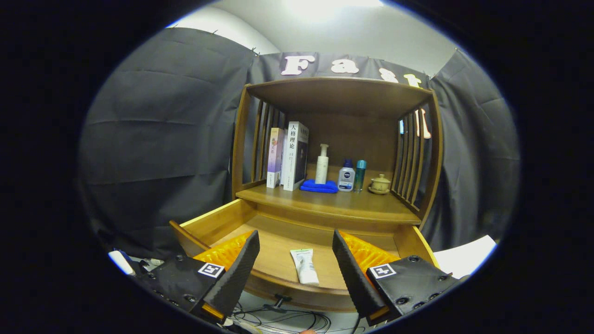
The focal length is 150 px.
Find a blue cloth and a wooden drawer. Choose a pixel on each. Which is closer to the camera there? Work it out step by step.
Blue cloth: at (328, 188), depth: about 52.5 cm
Wooden drawer: at (291, 228), depth: about 45.1 cm
Comparison: 45.1 < 52.5
Closer to the camera: wooden drawer
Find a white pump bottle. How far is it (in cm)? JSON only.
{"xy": [322, 159], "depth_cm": 57.2}
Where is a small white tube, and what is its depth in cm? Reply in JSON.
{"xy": [302, 255], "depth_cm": 31.0}
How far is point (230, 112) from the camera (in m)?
0.915
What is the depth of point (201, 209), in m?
0.798
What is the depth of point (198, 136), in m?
0.771
